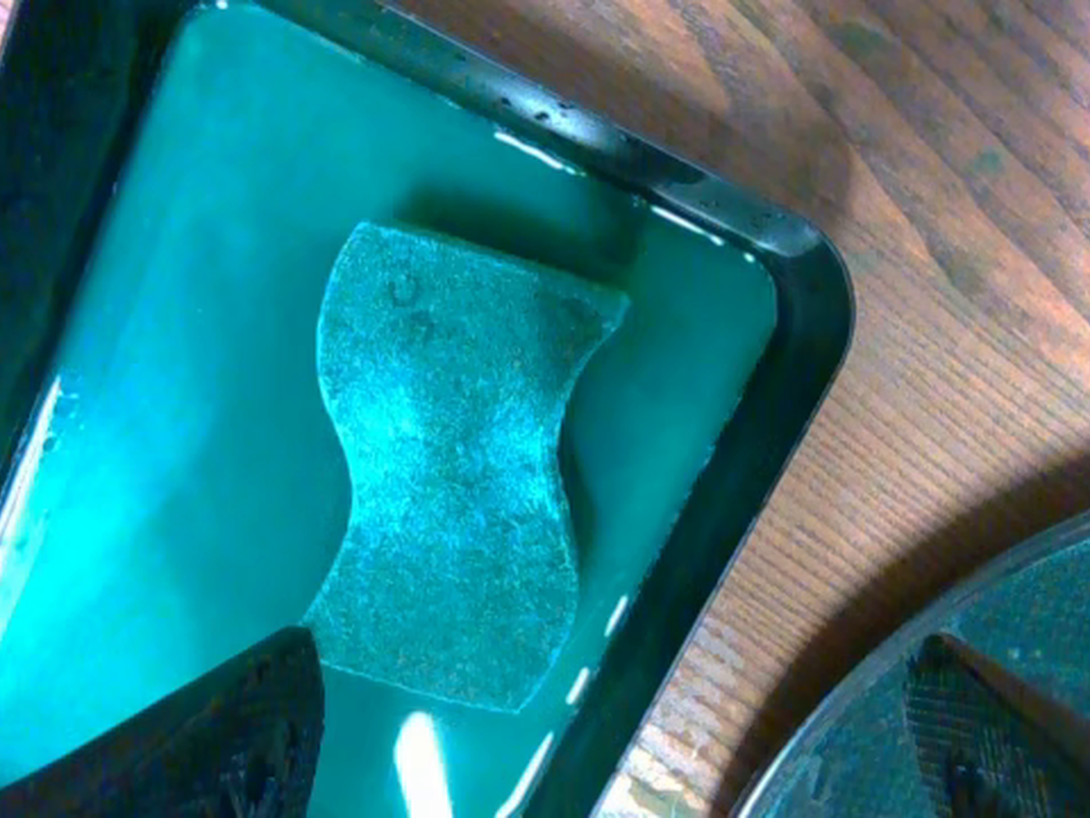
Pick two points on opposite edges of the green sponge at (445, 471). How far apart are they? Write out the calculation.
Physical span: about 11.4 cm
Edge pixels: (409, 691), (482, 252)
Span in pixels = sqrt((482 - 409)^2 + (691 - 252)^2) = 445 px
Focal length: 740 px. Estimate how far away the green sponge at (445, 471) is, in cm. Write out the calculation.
Distance = focal length * physical span / span in pixels = 740 * 11.4 / 445 = 19.0 cm
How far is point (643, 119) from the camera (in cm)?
19.6
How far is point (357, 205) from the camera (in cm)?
19.3
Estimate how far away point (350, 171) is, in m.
0.19
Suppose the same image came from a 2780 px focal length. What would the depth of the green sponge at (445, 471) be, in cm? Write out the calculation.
Distance = focal length * physical span / span in pixels = 2780 * 11.4 / 445 = 71.2 cm
